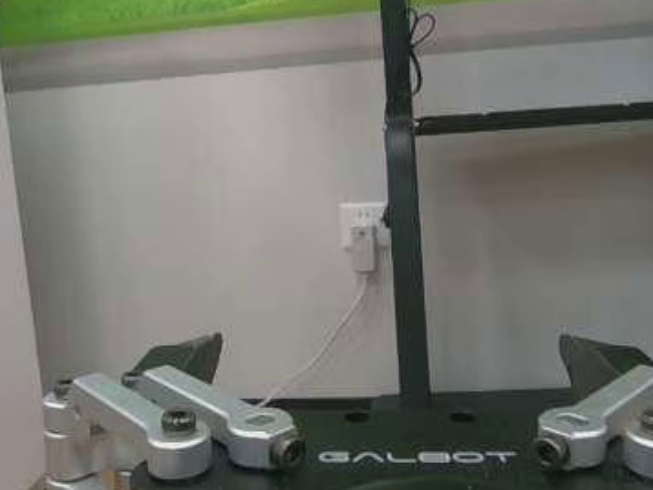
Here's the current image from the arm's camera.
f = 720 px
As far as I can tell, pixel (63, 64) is 1.36 m from the camera.
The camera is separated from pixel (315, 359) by 1.40 m.
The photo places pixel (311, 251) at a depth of 1.35 m.
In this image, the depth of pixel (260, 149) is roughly 1.33 m.
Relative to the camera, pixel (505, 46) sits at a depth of 1.21 m.
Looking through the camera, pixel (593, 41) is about 1.19 m away.
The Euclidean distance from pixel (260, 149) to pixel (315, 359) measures 0.42 m.
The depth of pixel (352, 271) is 1.35 m.
